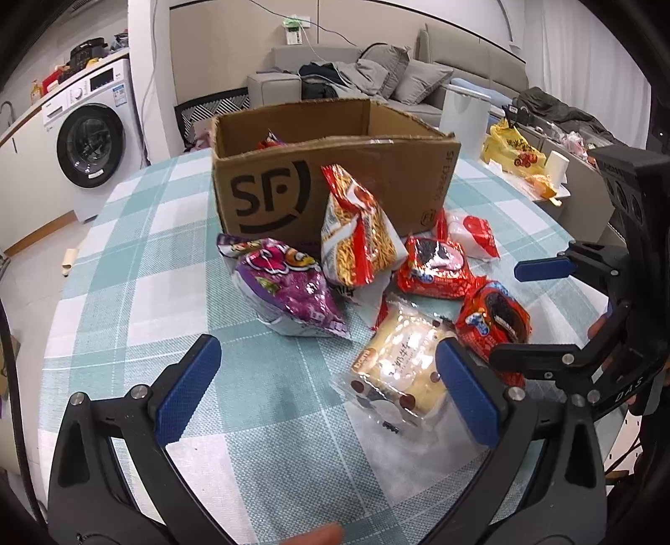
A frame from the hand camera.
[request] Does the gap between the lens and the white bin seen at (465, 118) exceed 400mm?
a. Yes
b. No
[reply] a.
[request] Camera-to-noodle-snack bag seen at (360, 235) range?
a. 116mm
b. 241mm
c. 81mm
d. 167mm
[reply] d.
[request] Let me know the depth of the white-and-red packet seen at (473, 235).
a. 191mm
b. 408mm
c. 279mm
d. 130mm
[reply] c.
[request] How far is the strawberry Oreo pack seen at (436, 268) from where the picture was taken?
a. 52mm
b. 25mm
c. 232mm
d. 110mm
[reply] c.
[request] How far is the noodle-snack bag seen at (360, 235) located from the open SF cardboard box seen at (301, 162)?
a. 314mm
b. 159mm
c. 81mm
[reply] c.
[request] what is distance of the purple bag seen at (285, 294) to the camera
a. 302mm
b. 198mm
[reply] b.
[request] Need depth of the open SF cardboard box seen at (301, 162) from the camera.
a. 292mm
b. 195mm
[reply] b.
